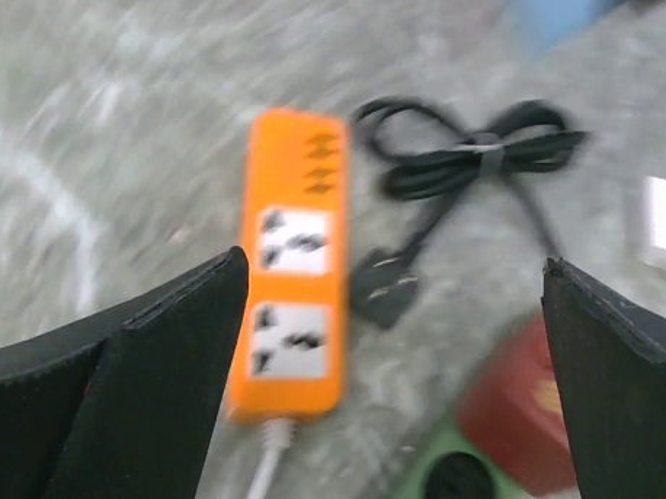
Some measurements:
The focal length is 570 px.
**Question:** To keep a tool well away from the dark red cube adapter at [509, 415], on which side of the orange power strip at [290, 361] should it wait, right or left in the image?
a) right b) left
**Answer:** b

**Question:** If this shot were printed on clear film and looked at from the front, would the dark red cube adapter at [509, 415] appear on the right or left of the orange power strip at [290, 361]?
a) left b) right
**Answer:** b

